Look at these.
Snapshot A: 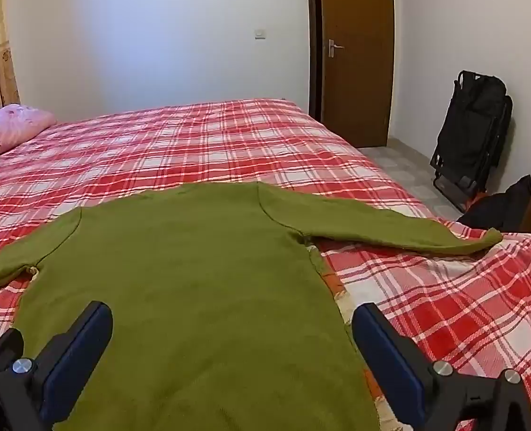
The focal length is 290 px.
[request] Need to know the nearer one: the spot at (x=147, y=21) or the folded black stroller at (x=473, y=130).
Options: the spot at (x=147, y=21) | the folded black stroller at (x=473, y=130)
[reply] the folded black stroller at (x=473, y=130)
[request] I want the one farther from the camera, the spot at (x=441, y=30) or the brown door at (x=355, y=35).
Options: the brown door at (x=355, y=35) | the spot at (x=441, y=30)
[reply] the brown door at (x=355, y=35)
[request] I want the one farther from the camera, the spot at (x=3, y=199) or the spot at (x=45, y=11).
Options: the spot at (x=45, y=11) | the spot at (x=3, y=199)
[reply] the spot at (x=45, y=11)
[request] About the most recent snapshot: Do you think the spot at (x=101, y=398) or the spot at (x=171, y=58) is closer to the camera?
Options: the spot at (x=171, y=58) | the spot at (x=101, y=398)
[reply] the spot at (x=101, y=398)
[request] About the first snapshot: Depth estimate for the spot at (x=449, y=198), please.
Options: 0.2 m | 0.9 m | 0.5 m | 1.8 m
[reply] 1.8 m
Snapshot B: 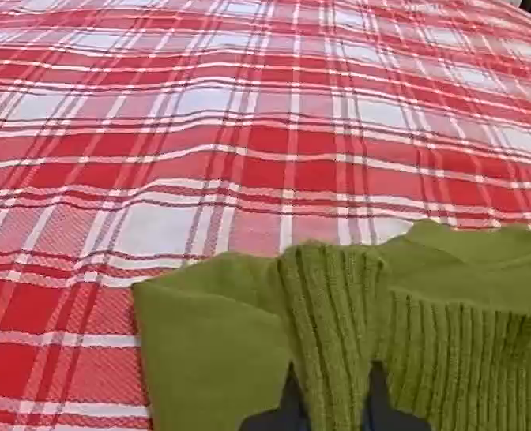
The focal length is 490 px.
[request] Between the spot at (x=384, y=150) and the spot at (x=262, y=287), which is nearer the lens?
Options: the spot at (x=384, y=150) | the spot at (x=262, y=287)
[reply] the spot at (x=262, y=287)
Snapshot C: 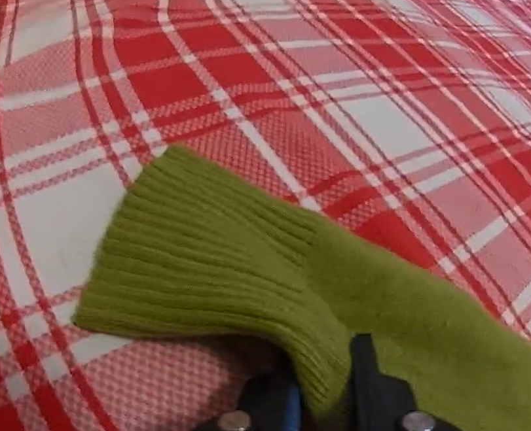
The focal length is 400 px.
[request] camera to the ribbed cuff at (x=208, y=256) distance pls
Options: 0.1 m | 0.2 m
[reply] 0.1 m
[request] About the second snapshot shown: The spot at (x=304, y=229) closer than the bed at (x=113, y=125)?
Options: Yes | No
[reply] Yes
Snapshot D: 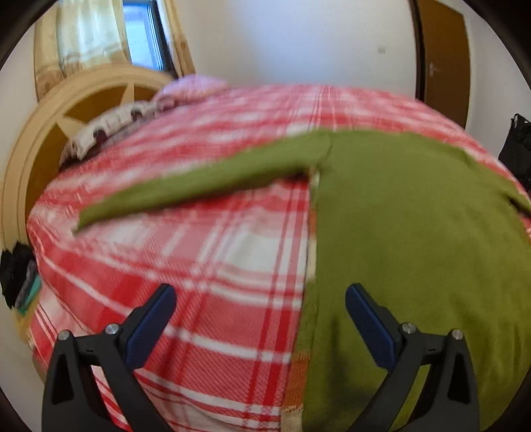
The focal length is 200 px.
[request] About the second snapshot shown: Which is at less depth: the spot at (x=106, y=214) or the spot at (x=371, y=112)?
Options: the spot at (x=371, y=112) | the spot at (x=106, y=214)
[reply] the spot at (x=106, y=214)
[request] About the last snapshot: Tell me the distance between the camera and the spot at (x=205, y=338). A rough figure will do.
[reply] 0.1 m
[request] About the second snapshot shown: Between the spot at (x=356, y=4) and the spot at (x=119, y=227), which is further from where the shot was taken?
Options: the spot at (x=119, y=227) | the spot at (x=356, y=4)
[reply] the spot at (x=356, y=4)
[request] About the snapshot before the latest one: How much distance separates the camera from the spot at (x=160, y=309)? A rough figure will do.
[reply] 0.1 m
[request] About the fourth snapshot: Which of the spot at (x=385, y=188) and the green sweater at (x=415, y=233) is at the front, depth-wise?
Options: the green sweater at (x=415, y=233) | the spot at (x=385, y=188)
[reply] the green sweater at (x=415, y=233)
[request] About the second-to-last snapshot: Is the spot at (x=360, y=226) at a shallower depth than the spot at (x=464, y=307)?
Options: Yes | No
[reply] No
